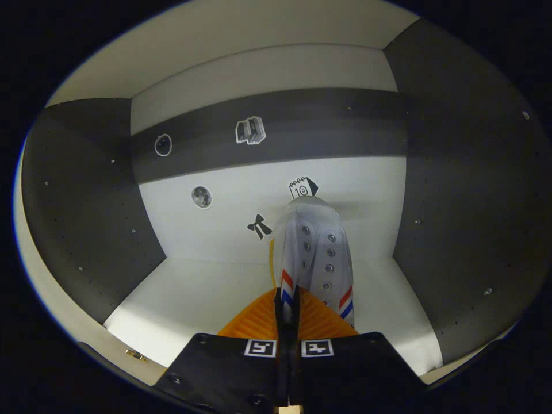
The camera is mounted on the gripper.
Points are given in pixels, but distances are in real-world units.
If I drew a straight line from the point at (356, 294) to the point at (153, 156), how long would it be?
It's about 42.1 cm.
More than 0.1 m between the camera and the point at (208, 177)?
yes
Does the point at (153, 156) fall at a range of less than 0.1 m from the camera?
no
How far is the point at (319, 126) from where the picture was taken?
22.1 cm, roughly.
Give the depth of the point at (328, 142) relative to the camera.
I'd estimate 22.7 cm.
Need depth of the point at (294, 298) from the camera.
12.2 cm, roughly.
